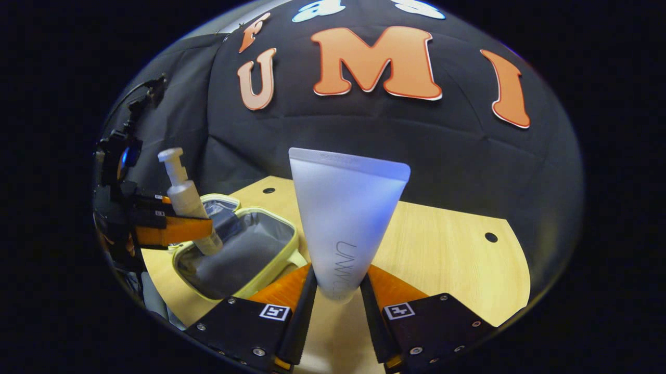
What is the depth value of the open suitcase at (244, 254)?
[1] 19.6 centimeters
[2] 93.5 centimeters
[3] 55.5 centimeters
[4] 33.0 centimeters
[4]

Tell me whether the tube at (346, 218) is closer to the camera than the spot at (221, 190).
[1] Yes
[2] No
[1]

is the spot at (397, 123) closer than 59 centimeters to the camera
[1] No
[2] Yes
[2]

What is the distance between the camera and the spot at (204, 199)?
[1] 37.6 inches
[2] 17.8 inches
[2]

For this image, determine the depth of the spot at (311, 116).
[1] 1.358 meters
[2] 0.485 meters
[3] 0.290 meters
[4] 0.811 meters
[2]

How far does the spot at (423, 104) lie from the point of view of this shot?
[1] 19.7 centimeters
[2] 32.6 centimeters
[2]

